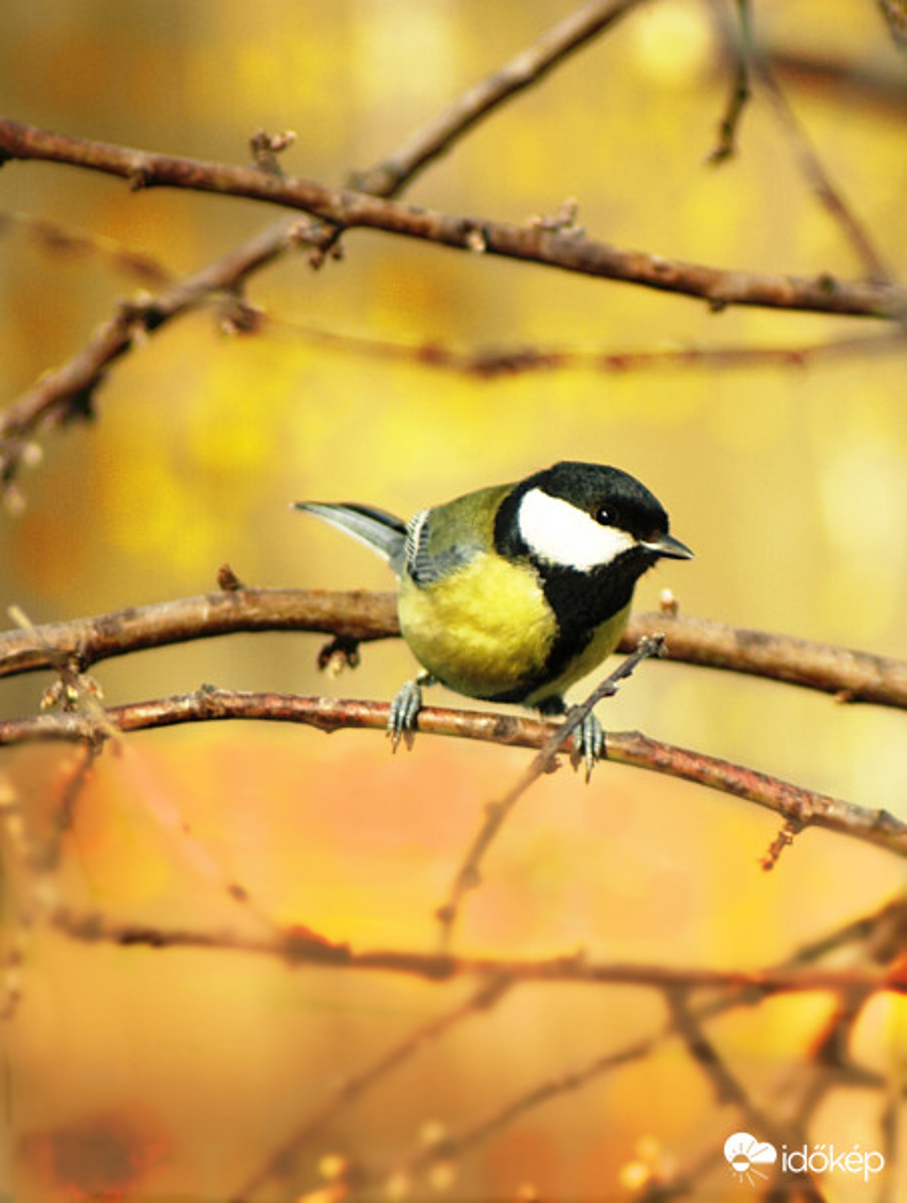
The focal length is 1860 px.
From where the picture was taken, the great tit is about 347 mm away.
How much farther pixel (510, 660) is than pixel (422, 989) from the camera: 121 mm.
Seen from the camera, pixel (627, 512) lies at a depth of 325 mm.
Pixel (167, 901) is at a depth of 229 mm.
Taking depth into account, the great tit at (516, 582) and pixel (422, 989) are 133 mm apart.
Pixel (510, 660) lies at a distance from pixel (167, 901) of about 128 mm.
